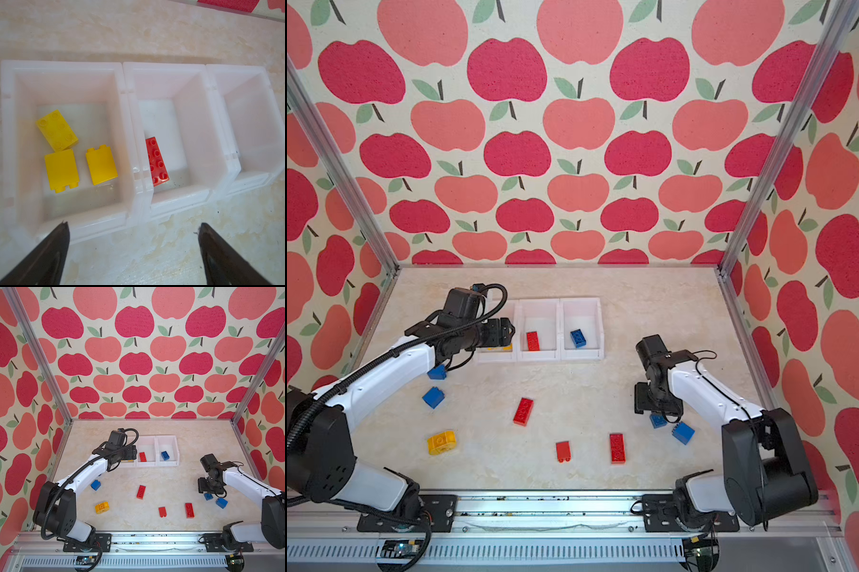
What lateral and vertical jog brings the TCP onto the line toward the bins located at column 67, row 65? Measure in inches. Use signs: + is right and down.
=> (-2.7, -3.0)
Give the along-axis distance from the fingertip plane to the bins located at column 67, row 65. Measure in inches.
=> 4.9
